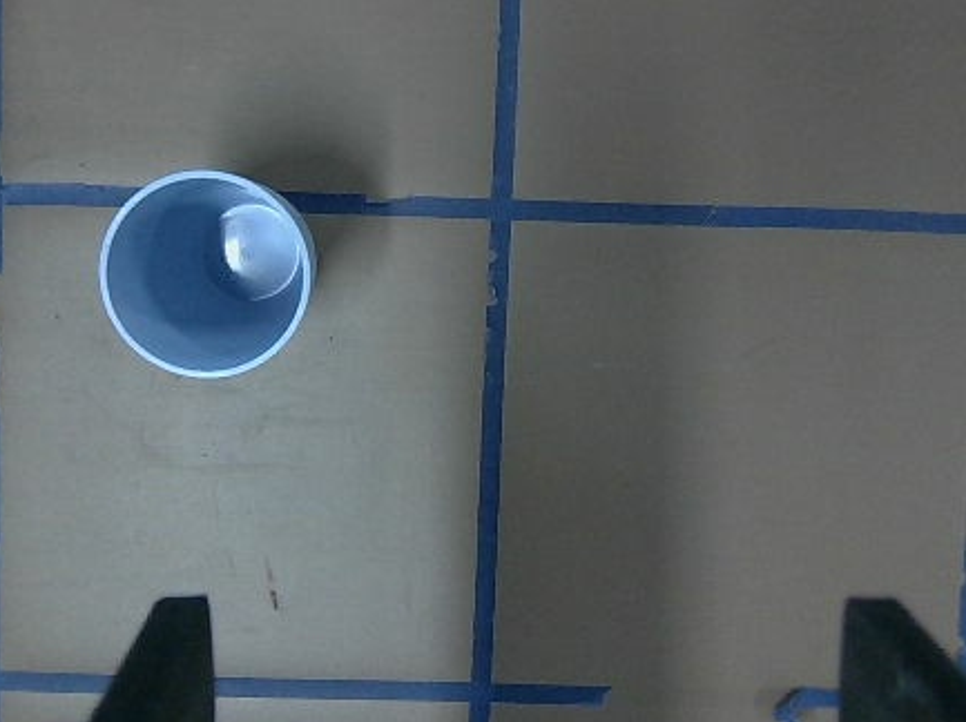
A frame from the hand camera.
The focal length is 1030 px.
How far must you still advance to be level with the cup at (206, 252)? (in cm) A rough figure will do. The cup at (206, 252): 33 centimetres.
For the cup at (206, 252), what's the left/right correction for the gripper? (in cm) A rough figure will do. Should be 12 centimetres left.
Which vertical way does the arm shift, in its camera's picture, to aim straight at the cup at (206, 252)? Go up.
